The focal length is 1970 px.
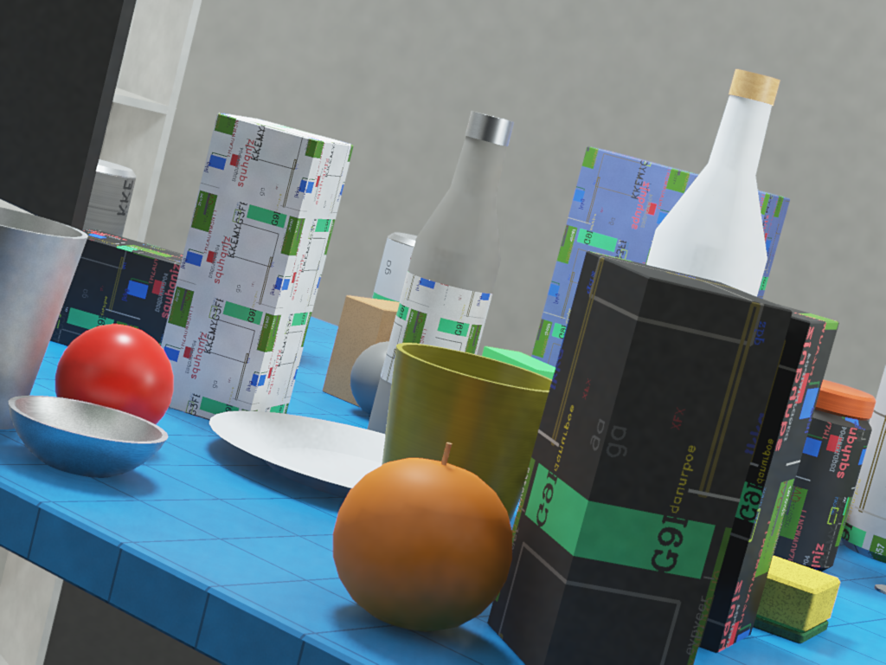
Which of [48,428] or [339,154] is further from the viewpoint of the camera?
[339,154]

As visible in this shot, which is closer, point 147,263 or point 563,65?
point 147,263

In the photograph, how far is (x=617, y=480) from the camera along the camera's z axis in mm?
858

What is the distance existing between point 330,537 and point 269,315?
0.24m

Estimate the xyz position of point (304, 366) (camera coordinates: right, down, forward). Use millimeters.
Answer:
(-111, 27, 1570)

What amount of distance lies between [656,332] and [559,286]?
747 millimetres

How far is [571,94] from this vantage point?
462.4 centimetres

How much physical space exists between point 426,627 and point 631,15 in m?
3.90

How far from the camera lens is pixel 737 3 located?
4796 mm

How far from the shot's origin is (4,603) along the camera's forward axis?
303.0 cm

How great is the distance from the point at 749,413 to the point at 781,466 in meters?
0.14

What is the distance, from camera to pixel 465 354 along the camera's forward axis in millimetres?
1062

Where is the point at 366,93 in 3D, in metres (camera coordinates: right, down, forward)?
(-0.170, -0.531, 4.361)

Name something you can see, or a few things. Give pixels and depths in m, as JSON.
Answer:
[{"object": "ball", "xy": [117, 371], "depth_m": 1.084}]

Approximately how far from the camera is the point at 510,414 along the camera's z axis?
0.98 meters

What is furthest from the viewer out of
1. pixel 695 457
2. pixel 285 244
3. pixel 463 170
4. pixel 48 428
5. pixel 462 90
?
pixel 462 90

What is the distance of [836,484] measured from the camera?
1.25m

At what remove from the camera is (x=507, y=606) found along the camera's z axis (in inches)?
36.15
